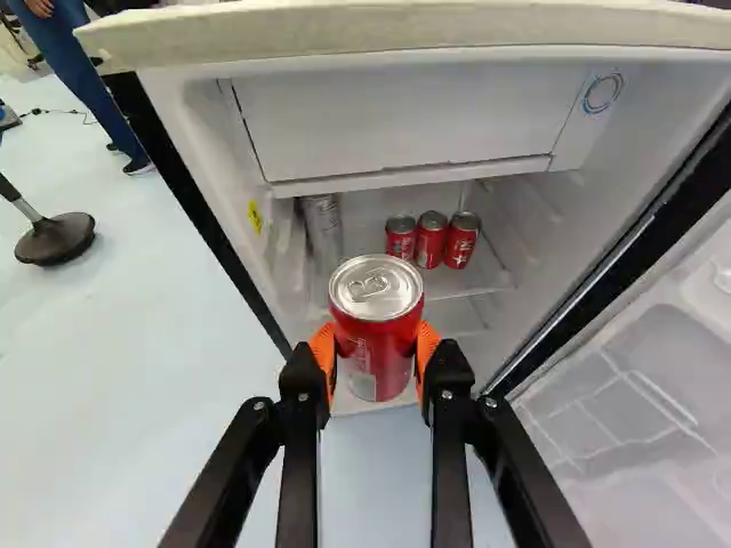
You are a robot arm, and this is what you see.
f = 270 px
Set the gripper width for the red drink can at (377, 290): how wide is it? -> ~0.039 meters.
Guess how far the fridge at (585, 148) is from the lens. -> ~0.322 meters.
